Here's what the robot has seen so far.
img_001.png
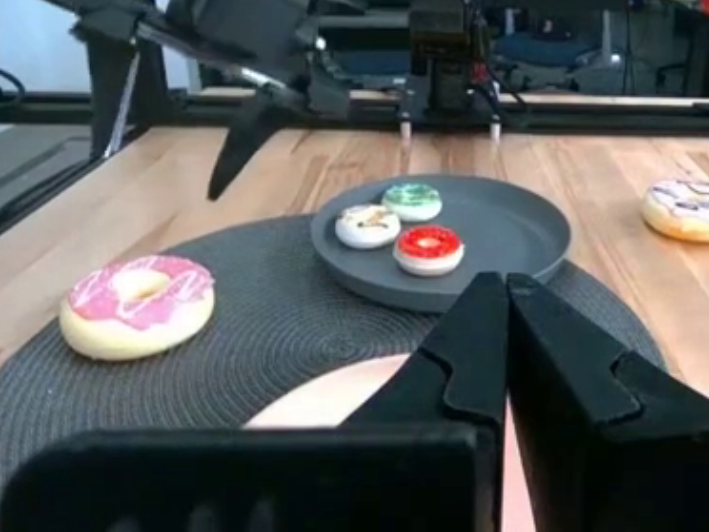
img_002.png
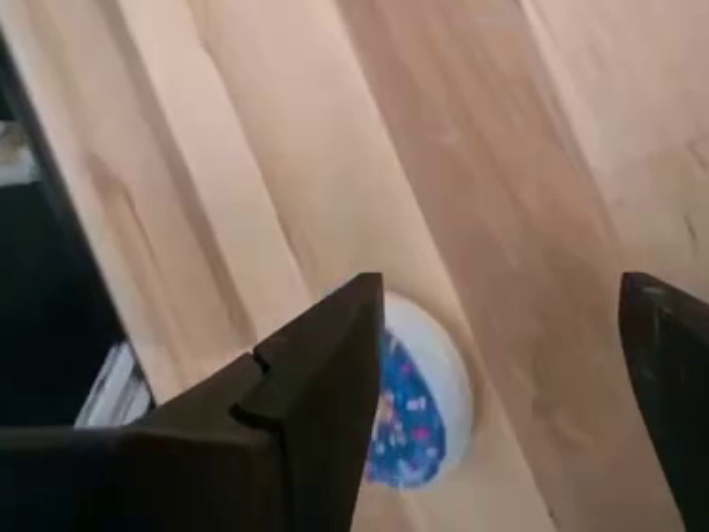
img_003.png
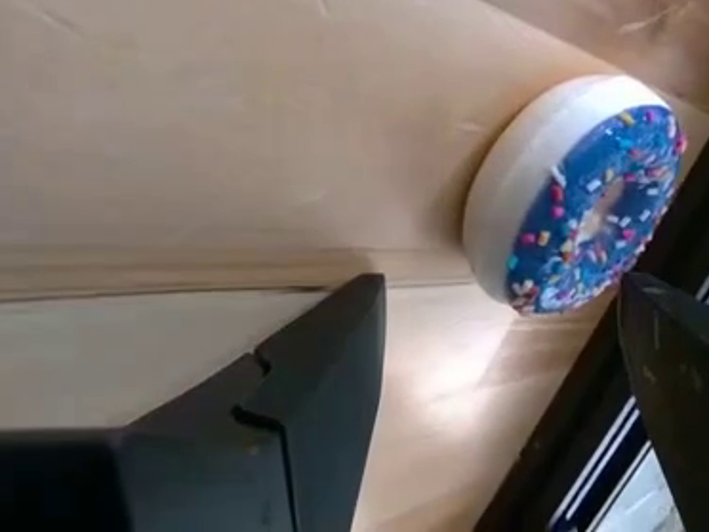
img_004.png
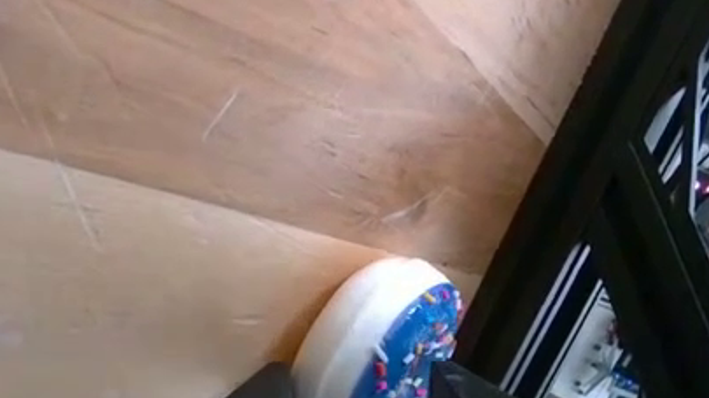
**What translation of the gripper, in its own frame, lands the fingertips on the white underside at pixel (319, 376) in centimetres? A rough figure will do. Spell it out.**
one centimetre left, zero centimetres up, zero centimetres back

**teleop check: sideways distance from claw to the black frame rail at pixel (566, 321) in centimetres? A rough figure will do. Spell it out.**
seven centimetres right

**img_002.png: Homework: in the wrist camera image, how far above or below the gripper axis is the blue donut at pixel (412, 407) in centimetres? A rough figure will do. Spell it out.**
four centimetres down

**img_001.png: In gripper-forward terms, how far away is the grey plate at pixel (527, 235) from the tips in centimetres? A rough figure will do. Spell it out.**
thirty-five centimetres

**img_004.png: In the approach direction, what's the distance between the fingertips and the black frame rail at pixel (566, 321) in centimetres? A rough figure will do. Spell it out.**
seven centimetres

